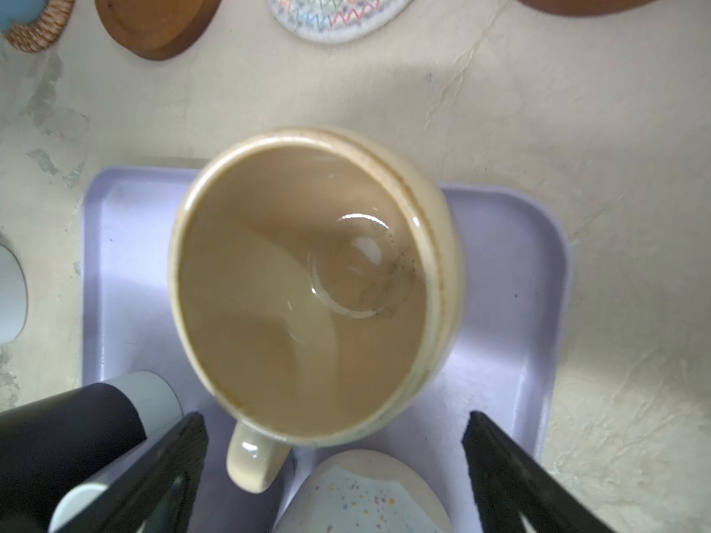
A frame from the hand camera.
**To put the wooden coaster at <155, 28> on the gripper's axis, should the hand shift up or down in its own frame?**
Up.

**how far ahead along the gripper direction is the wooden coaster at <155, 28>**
About 18.1 centimetres.

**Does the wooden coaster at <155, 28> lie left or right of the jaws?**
Left.

